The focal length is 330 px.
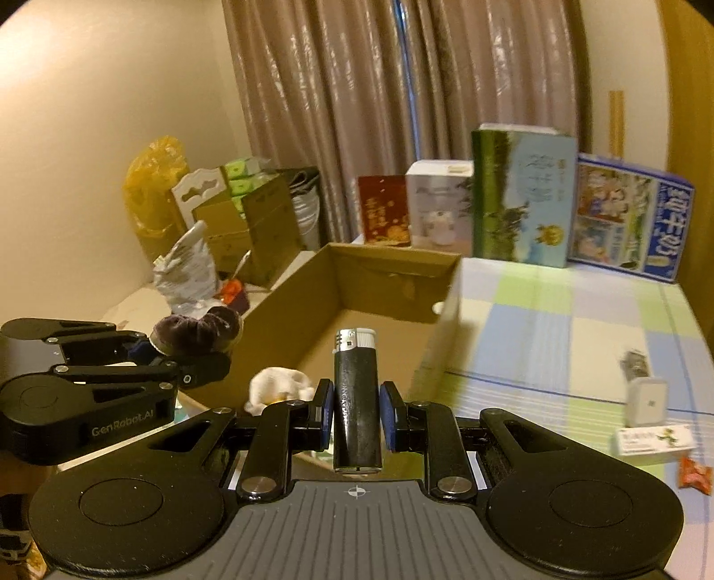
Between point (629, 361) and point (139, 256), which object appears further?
point (139, 256)

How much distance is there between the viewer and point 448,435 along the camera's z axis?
0.08 metres

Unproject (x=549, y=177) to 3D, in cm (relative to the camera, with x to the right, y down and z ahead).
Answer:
(35.4, -24.1, 50.4)

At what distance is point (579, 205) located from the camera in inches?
21.12

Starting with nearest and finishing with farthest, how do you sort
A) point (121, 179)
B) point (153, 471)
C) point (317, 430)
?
1. point (153, 471)
2. point (317, 430)
3. point (121, 179)

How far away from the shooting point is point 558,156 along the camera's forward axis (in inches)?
18.63

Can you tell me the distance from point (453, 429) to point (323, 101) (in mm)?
1758

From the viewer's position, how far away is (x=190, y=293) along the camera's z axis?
3.685 ft

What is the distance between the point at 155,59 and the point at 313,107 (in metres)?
0.96

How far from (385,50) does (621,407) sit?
160.5cm

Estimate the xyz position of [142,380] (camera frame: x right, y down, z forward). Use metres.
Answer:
(-0.102, 0.034, 0.135)

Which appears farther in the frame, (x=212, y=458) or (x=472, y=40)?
(x=472, y=40)

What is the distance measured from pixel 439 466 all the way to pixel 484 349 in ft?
1.43

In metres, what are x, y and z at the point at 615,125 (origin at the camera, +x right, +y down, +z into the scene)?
(0.822, -0.581, 0.693)

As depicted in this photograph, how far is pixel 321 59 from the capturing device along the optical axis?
1.33 m

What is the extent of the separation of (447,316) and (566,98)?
1.36 meters

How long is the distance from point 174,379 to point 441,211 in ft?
1.99

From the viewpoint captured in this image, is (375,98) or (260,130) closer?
(375,98)

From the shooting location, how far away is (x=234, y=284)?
1.17m

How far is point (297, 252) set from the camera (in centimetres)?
157.7

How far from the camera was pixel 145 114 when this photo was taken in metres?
1.25

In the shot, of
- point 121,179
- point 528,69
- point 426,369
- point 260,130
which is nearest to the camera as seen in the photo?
point 426,369

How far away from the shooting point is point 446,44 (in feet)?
3.56
